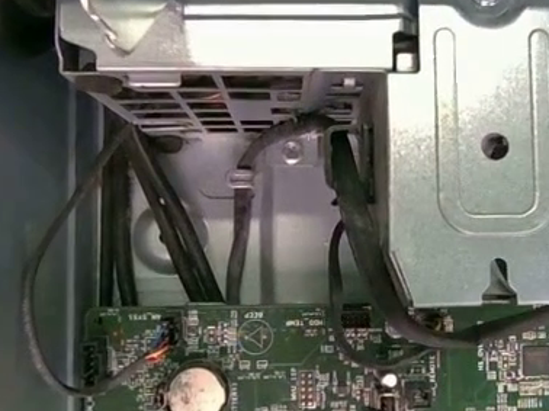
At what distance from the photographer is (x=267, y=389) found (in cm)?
20.6

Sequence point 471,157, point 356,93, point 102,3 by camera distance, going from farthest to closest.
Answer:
point 356,93 > point 471,157 > point 102,3

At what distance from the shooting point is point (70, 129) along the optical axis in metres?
0.20

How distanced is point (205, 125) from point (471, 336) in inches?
4.51

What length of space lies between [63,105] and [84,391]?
9.3 cm

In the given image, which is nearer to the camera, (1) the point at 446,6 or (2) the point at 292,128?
(1) the point at 446,6

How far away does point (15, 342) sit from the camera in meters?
0.16

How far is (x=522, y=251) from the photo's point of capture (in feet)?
0.41

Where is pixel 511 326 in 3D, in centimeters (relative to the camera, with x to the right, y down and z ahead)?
(8.3, 4.2, 19.5)

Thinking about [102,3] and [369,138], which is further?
[369,138]

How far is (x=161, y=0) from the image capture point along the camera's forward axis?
10.9cm

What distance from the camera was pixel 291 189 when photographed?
0.22 meters

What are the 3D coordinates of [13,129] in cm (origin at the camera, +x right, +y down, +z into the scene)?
(-7.1, -2.1, 16.3)

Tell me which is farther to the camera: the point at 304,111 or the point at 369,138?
the point at 304,111

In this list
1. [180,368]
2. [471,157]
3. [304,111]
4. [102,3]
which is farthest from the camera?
[180,368]

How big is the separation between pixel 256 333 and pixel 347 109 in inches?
3.53

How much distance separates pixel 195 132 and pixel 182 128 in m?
0.01

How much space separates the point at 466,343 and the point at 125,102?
12.8cm

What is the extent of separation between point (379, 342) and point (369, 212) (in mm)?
84

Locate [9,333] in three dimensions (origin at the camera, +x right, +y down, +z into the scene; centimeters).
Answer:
(-7.1, 3.5, 16.0)

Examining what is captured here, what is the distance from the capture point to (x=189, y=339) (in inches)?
8.16

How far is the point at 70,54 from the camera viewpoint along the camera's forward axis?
13.5cm

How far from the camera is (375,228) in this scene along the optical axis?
0.14 metres
